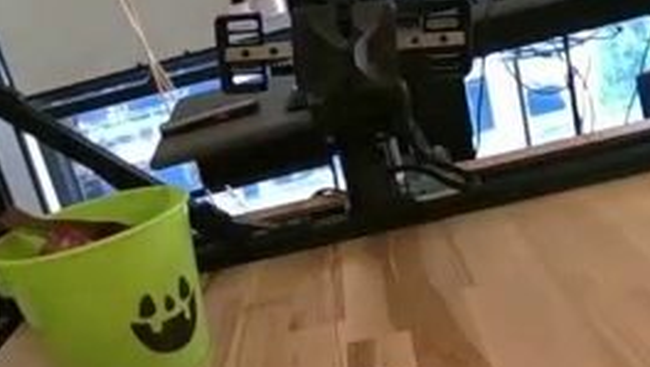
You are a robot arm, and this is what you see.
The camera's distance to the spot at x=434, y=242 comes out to 698 mm.
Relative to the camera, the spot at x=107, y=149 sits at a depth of 749 mm.
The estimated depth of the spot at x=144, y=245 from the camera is 522 mm.
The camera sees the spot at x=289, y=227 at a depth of 767 mm.
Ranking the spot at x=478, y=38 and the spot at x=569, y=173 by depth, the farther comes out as the spot at x=478, y=38.
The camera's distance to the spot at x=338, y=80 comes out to 561 mm.
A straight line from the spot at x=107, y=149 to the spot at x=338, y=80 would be 286 mm long.
